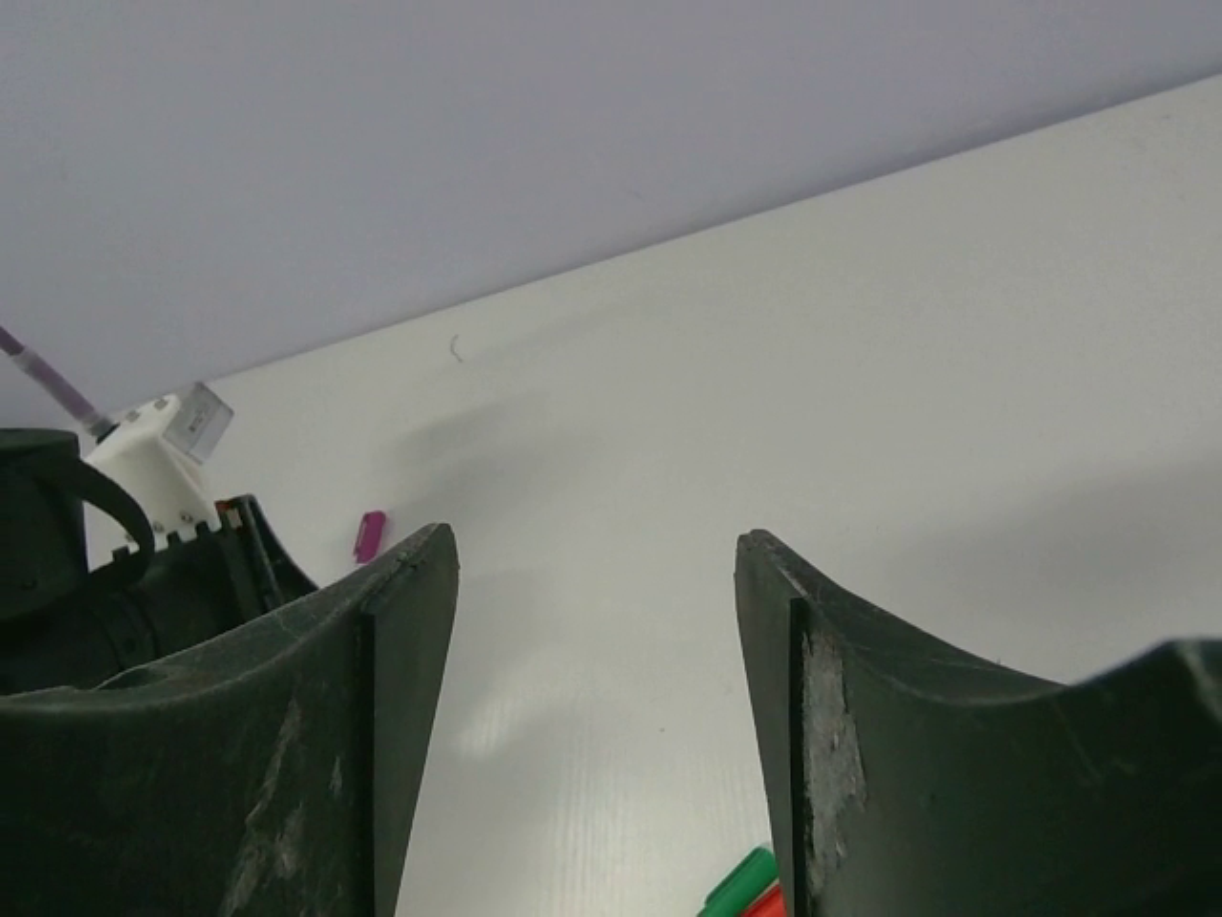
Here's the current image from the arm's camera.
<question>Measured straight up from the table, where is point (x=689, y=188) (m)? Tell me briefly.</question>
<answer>Relative to the table, the height of point (x=689, y=188) is 0.039 m.</answer>
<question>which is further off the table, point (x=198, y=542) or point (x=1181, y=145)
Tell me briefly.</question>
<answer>The one that's higher is point (x=198, y=542).</answer>
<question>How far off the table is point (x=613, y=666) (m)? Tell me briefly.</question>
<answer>Point (x=613, y=666) is 0.000 m above the table.</answer>
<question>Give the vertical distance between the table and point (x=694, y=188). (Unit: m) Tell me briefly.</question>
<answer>Measured up from the table, point (x=694, y=188) is at 0.037 m.</answer>
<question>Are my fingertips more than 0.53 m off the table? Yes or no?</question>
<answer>No.</answer>
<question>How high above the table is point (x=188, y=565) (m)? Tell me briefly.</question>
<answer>Point (x=188, y=565) is 0.134 m above the table.</answer>
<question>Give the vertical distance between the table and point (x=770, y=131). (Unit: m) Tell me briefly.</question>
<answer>Relative to the table, the height of point (x=770, y=131) is 0.063 m.</answer>
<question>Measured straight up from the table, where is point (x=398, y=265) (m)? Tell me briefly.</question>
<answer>Relative to the table, the height of point (x=398, y=265) is 0.053 m.</answer>
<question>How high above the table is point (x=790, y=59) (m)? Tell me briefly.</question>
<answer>Measured up from the table, point (x=790, y=59) is at 0.107 m.</answer>
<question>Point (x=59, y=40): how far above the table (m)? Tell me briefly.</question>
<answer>Point (x=59, y=40) is 0.275 m above the table.</answer>
